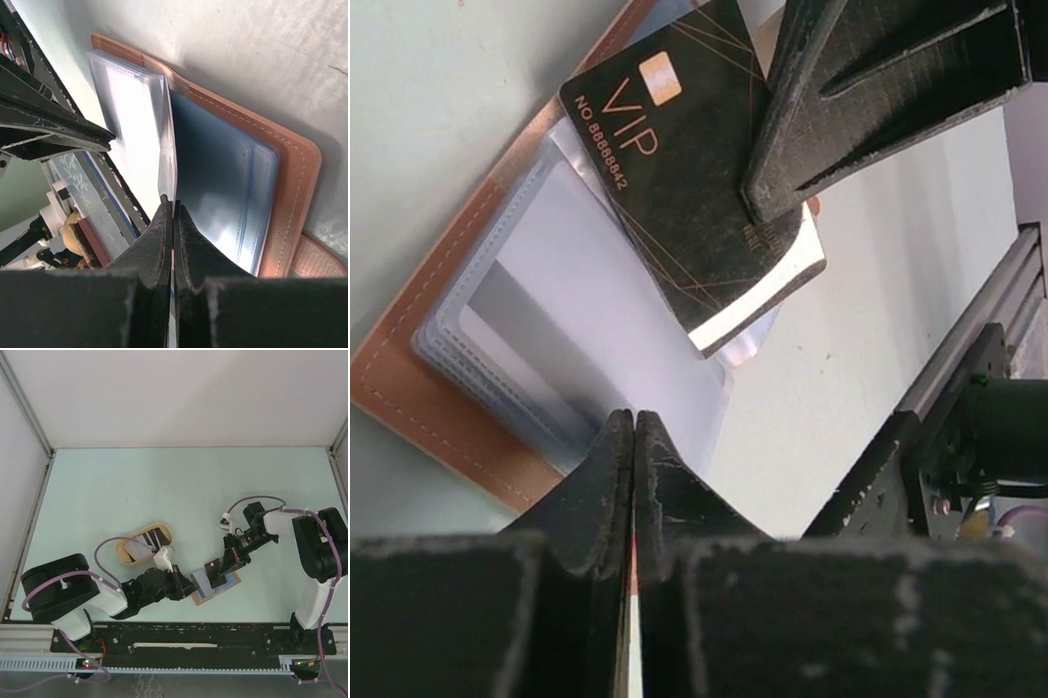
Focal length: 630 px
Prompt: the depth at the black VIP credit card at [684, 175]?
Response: 6.7 in

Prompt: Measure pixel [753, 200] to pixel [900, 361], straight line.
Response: 7.7 in

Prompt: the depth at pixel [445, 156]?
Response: 5.2 in

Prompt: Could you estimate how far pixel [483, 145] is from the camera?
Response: 5.5 in

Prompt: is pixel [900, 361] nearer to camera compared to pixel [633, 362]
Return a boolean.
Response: false

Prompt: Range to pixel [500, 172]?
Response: 5.6 in

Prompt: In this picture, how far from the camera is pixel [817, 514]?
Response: 10.6 in

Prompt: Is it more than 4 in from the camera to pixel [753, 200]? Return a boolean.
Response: true

